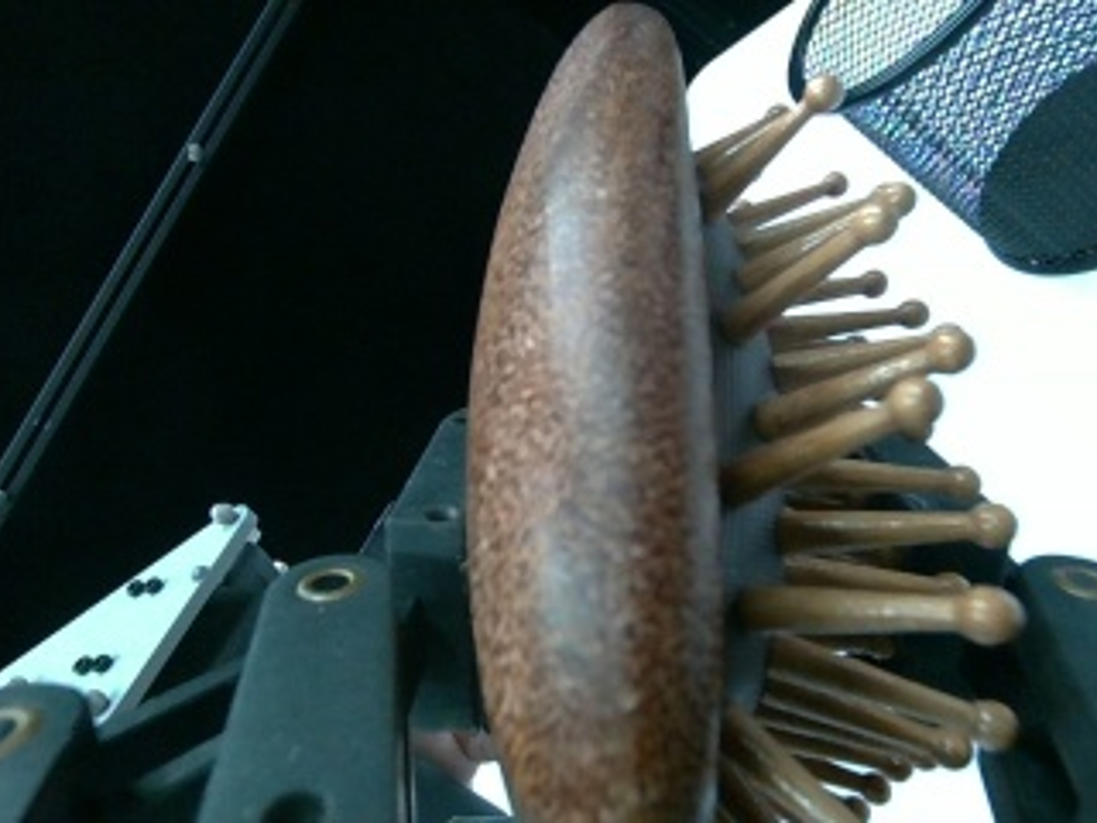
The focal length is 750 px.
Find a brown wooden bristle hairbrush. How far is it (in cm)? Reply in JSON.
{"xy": [680, 557], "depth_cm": 5.2}
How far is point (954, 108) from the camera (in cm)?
18.9
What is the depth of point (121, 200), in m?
1.061
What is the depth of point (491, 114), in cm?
140.0
